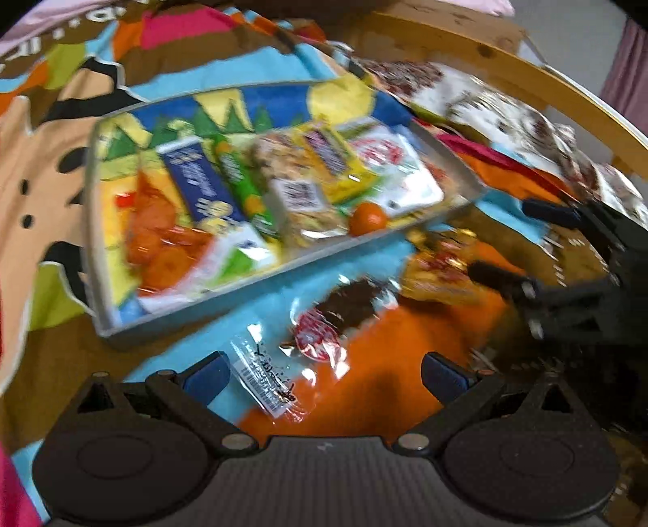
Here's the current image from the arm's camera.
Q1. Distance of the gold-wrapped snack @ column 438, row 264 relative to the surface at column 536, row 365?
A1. 111 mm

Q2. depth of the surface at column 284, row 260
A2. 211 mm

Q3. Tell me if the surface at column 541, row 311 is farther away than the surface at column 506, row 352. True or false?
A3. False

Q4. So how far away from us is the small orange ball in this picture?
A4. 218 mm

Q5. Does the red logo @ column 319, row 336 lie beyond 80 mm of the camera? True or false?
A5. True

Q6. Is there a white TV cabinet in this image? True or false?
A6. False

